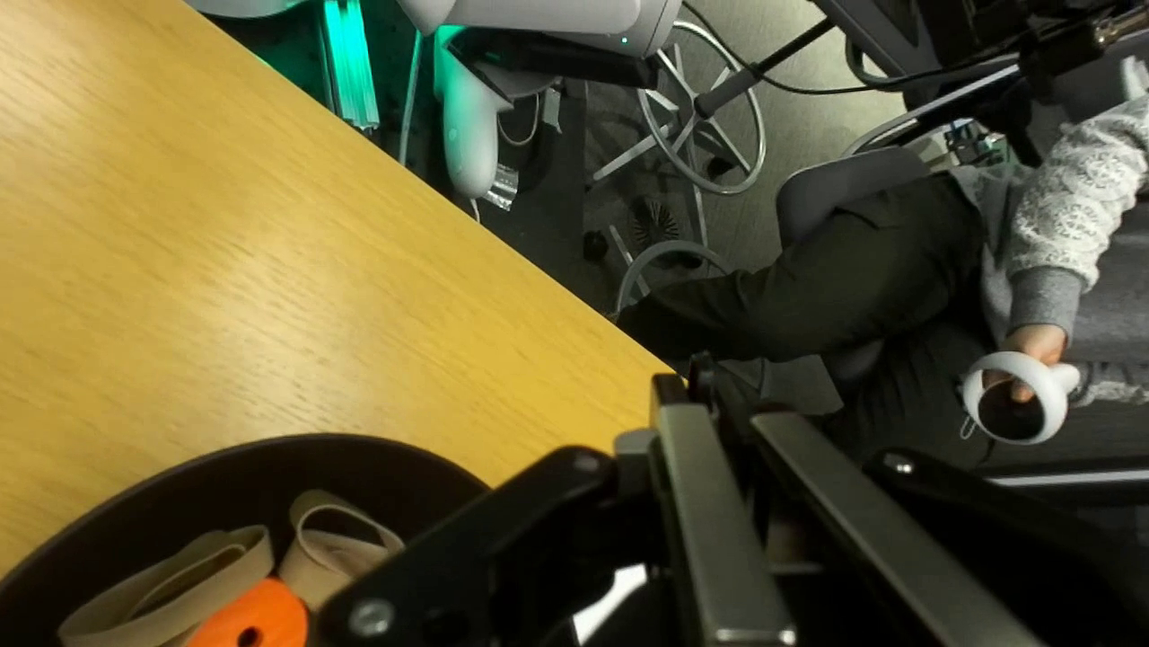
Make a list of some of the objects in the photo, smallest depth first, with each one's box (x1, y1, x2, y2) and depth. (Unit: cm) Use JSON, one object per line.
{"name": "beige tape roll", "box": [278, 490, 403, 611], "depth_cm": 20.6}
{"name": "gray office chair", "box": [776, 147, 929, 394], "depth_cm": 99.0}

